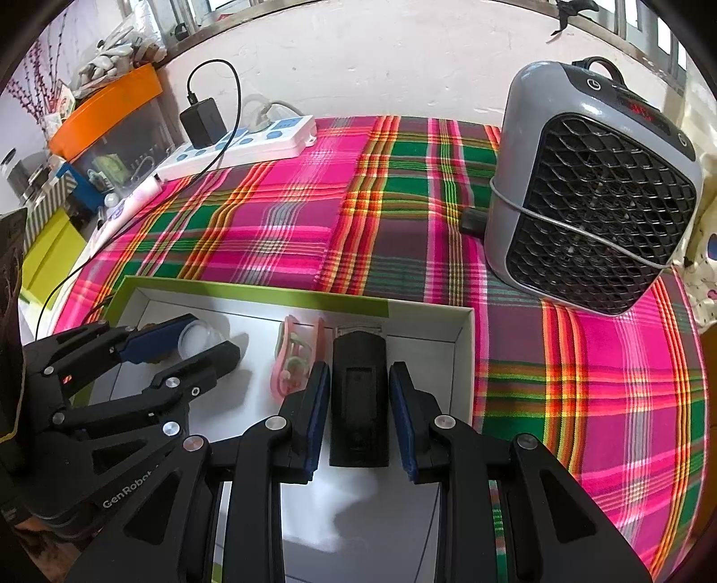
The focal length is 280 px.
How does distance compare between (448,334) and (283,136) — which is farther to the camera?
(283,136)

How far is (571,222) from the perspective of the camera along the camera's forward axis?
92 mm

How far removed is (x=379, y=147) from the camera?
10.37 inches

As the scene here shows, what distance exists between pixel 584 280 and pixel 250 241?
230mm

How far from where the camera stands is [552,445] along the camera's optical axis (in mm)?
101

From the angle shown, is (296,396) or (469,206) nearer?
(296,396)

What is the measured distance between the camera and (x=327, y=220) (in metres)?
0.204

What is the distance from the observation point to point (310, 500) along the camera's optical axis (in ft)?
0.349

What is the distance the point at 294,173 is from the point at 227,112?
30.8 centimetres

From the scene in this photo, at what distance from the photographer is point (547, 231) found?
4.06 inches

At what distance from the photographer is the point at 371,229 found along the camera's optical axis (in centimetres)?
19.4

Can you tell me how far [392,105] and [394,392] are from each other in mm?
407

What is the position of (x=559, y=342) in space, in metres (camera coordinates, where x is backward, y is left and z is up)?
(-0.128, -0.119, -0.024)

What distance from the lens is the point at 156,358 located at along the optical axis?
0.484 feet

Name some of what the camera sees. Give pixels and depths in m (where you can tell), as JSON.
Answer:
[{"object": "pink case", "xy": [294, 359], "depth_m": 0.129}, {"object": "grey heater", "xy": [587, 189]}]

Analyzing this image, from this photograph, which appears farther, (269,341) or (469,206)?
(469,206)

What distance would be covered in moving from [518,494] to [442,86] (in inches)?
17.25

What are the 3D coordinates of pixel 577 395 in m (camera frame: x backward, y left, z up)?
(-0.110, -0.123, -0.052)
